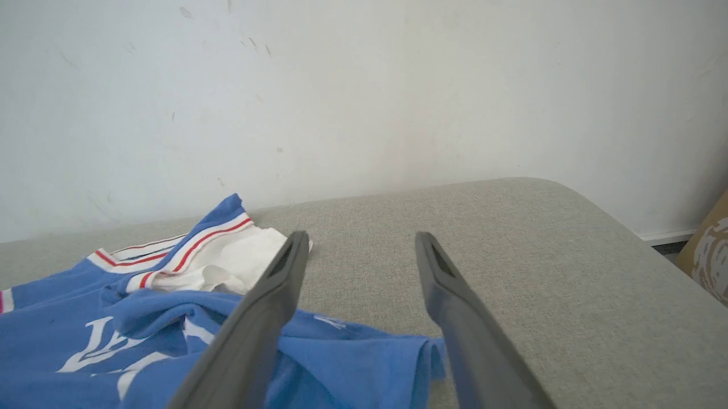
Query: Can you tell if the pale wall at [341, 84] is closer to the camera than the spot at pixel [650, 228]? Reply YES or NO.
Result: YES
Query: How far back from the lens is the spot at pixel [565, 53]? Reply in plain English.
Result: From the viewpoint of this photo, the spot at pixel [565, 53] is 40.7 cm away.
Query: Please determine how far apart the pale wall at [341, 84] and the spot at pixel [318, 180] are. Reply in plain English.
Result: Measured in 3D, the distance from the pale wall at [341, 84] to the spot at pixel [318, 180] is 16.8 cm.
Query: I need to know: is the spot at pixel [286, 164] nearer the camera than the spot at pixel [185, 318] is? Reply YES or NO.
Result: NO
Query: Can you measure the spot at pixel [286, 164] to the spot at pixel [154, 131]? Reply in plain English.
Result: From the spot at pixel [286, 164] to the spot at pixel [154, 131] it is 21.9 cm.
